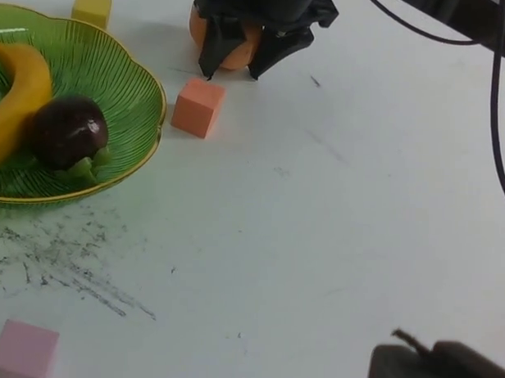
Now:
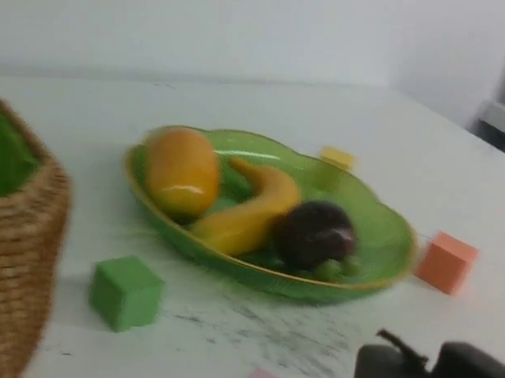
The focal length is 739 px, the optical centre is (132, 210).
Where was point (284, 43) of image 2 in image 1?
out of view
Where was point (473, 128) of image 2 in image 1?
out of view
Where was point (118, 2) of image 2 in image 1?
out of view
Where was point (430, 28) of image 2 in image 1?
out of view
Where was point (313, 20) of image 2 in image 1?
out of view
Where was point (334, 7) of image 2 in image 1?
out of view
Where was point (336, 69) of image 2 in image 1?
out of view
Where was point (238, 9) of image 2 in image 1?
out of view
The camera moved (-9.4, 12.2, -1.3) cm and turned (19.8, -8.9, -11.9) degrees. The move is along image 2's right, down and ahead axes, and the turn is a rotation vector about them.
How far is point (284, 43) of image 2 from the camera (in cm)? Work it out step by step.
Same point in image 1: out of view, so can't triangulate
Estimated depth ≈ 102.0 cm
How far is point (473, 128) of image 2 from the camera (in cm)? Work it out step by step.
Same point in image 1: out of view, so can't triangulate
Estimated depth ≈ 130.9 cm
